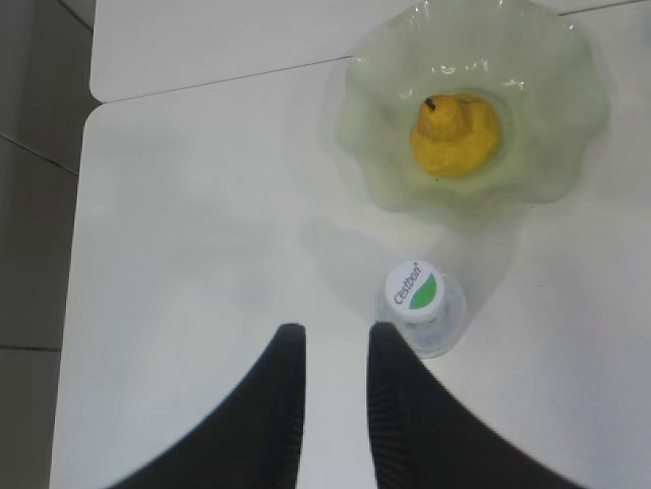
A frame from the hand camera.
- gripper lateral delta to the bottle @ (421, 300) (cm; use signs: + is right): +4.7
- sensor-to-bottle @ (421, 300) distance (cm): 26.0
